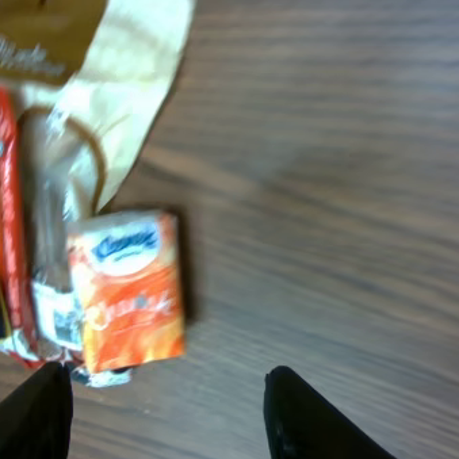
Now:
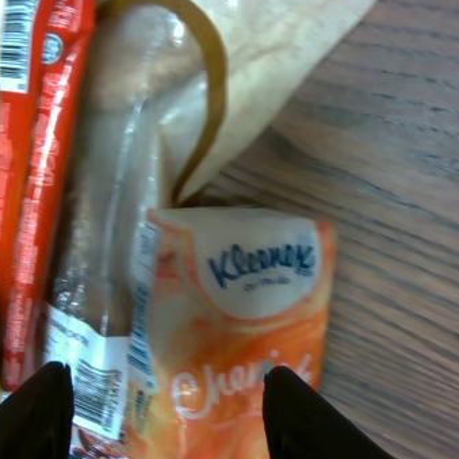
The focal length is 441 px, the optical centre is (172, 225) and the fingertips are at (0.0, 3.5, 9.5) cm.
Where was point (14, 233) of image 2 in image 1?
[2, 246]
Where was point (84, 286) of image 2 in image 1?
[46, 268]
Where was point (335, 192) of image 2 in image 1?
[184, 193]
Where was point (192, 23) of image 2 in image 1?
[66, 120]
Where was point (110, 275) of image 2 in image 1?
[59, 260]
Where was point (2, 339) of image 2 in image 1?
[8, 302]
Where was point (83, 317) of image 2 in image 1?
[49, 285]
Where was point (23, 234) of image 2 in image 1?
[6, 246]
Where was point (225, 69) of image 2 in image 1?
[95, 137]
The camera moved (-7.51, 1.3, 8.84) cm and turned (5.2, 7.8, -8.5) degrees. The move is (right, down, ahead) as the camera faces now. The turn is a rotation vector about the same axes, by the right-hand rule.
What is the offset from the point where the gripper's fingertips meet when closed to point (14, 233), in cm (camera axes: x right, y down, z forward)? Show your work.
Same point in image 1: (2, 246)
Lens distortion: small
Without the rotation = (2, 246) rotated by (-5.2, -7.8, 8.5) degrees = (-77, 257)
Parallax in x = -77 - 14 = -91 px
Pixels from centre = -77 - 172 = -249 px
Depth = (focal length × move right - pixels from centre × move ahead) / parallax = (441 × (-7.51) - (-249) × 8.84) / (-91) = (-3311.91 - (-2201.16)) / (-91) = -1110.75 / (-91) = 12.2 cm
Right of the camera = (x - centre x) × depth / focal length = (14 - 172) × 12.2 / 441 = -4.4 cm
Down from the camera = (y - centre y) × depth / focal length = (233 - 225) × 12.2 / 441 = 0.2 cm
From the fingertips = (right, down, depth) - fingertips = (-4.4, 0.2, 12.2) - (0.0, 3.5, 9.5) = (-4.4, -3.3, 2.7) cm
Would closing now pinch that exact spot? no
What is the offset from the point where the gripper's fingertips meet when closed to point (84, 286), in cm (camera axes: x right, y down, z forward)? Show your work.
Same point in image 1: (46, 268)
Lens distortion: small
Without the rotation = (46, 268) rotated by (-5.2, -7.8, 8.5) degrees = (-32, 287)
Parallax in x = -32 - 84 = -116 px
Pixels from centre = -32 - 172 = -204 px
Depth = (focal length × move right - pixels from centre × move ahead) / parallax = (441 × (-7.51) - (-204) × 8.84) / (-116) = (-3311.91 - (-1803.36)) / (-116) = -1508.55 / (-116) = 13.0 cm
Right of the camera = (x - centre x) × depth / focal length = (84 - 172) × 13.0 / 441 = -2.6 cm
Down from the camera = (y - centre y) × depth / focal length = (286 - 225) × 13.0 / 441 = 1.8 cm
From the fingertips = (right, down, depth) - fingertips = (-2.6, 1.8, 13.0) - (0.0, 3.5, 9.5) = (-2.6, -1.7, 3.5) cm
Would closing now pinch that exact spot? no
